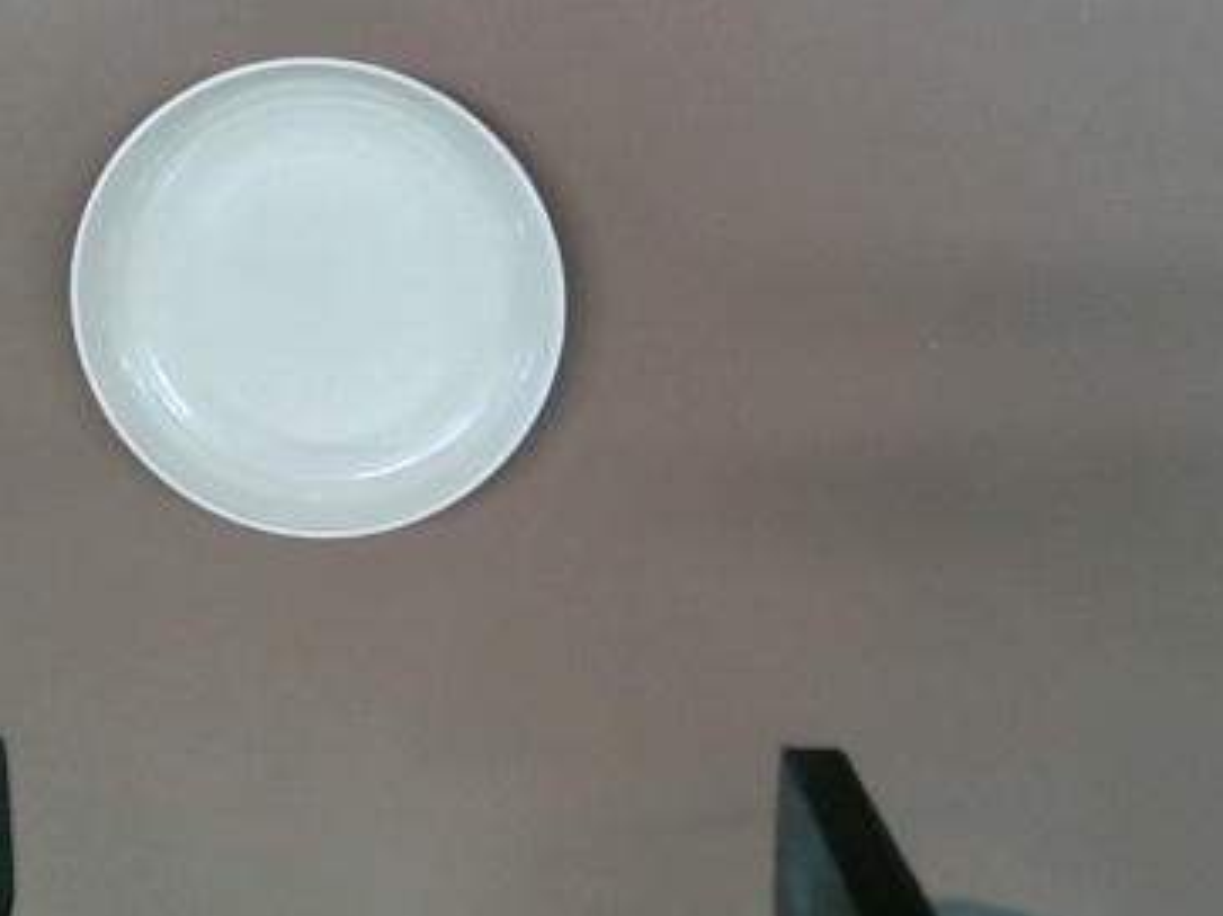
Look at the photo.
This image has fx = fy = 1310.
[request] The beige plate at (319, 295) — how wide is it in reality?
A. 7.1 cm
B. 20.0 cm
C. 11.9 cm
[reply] B. 20.0 cm
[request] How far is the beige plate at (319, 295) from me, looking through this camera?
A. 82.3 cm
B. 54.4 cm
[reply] B. 54.4 cm
